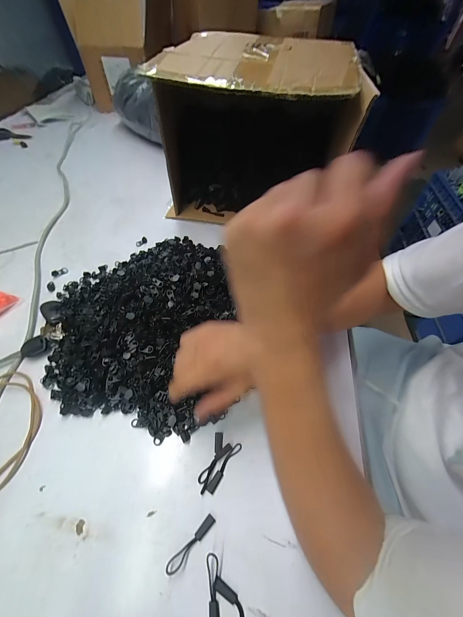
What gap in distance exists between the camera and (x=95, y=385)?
0.316 metres

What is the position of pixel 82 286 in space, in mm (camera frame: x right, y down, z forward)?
(-281, -36, 441)

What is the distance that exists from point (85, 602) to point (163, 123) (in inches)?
25.70

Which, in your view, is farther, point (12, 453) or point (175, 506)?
point (12, 453)

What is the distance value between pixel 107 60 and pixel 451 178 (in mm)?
1625

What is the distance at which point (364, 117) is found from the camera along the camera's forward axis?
0.379 m

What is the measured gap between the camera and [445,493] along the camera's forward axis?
23.4cm

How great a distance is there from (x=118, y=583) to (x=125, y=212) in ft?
2.238

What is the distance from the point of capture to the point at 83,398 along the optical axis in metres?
0.309

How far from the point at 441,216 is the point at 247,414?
1.529 meters

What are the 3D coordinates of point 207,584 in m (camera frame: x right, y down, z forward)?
(-0.024, 0.268, 0.206)

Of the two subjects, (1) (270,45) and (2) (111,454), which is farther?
(1) (270,45)

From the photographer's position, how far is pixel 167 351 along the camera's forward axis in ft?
1.123

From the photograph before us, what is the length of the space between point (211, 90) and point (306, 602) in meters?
0.644

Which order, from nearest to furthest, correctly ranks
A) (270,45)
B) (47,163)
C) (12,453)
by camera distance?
(12,453) → (270,45) → (47,163)

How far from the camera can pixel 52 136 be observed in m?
0.854

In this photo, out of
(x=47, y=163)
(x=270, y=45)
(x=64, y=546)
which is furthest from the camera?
(x=47, y=163)

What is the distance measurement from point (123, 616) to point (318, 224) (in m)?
0.358

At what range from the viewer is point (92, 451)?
27.7 cm

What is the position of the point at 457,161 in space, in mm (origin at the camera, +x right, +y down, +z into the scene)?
(1393, -888, 1624)

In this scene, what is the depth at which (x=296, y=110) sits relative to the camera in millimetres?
465

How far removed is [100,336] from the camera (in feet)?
1.126

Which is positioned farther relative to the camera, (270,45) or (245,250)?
(270,45)
